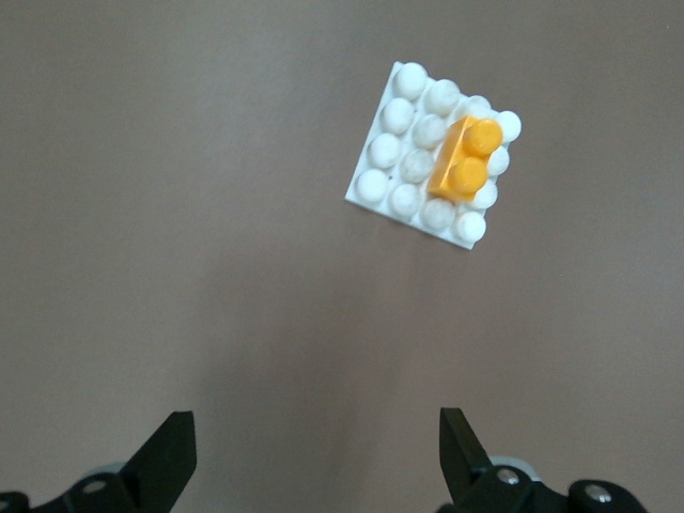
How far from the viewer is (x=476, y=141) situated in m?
0.321

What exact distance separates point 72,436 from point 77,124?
0.241 meters

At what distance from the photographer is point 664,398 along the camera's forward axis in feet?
1.451

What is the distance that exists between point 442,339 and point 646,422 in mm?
258

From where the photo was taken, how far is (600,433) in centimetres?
42.7

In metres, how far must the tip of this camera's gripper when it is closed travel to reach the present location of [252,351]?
0.196

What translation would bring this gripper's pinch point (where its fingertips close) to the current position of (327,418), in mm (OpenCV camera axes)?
(-5, 76, 200)

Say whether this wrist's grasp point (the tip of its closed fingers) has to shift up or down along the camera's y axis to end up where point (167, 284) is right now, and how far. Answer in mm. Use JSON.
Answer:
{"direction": "up", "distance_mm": 43}

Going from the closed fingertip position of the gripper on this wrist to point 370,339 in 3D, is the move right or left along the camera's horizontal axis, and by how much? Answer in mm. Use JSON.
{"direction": "right", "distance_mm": 33}

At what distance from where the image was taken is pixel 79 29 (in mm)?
309

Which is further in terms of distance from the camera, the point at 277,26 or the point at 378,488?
the point at 378,488

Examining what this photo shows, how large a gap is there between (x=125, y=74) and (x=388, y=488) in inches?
16.40

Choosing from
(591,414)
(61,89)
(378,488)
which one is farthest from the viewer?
(591,414)

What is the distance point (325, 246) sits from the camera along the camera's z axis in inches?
14.05

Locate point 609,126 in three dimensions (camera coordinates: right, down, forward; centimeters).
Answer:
(26.4, -13.4, 41.0)

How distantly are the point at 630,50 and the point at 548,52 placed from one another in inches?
3.65

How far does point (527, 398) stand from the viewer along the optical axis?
16.00 inches

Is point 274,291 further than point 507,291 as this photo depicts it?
No

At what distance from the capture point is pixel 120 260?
32.2 cm

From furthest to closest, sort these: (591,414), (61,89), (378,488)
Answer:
(591,414)
(378,488)
(61,89)

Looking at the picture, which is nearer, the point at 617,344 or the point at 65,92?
the point at 65,92

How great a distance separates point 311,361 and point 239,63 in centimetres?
25.5

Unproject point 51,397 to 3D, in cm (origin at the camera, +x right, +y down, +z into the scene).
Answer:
(-22.7, 10.5, 31.7)

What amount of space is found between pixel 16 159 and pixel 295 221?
0.211 m

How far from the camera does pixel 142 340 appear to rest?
32.9cm

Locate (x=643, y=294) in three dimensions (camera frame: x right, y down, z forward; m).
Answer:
(0.313, 0.035, 0.430)

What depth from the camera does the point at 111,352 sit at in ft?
1.064
